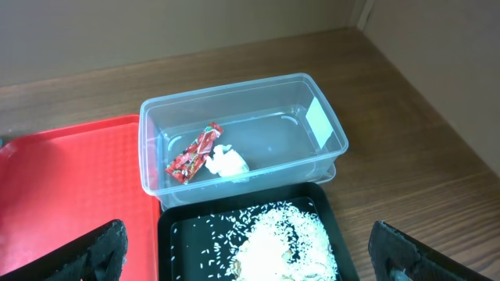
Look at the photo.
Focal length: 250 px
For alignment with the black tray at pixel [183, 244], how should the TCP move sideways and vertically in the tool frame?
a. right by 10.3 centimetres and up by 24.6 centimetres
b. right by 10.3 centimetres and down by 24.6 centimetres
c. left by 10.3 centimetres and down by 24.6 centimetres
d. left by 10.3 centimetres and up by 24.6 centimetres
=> c. left by 10.3 centimetres and down by 24.6 centimetres
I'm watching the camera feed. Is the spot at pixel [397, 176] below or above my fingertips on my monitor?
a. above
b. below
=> a. above
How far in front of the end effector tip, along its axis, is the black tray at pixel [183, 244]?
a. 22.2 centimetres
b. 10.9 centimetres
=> a. 22.2 centimetres
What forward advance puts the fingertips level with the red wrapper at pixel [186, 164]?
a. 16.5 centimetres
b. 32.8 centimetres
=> b. 32.8 centimetres
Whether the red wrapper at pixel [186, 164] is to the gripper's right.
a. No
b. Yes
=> a. No
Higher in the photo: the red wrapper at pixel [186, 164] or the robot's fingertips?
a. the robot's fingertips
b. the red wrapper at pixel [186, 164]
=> b. the red wrapper at pixel [186, 164]
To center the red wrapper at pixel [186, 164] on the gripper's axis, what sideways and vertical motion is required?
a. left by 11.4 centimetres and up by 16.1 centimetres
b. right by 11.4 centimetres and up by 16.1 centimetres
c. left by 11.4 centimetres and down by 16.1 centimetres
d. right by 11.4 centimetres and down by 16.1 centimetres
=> c. left by 11.4 centimetres and down by 16.1 centimetres
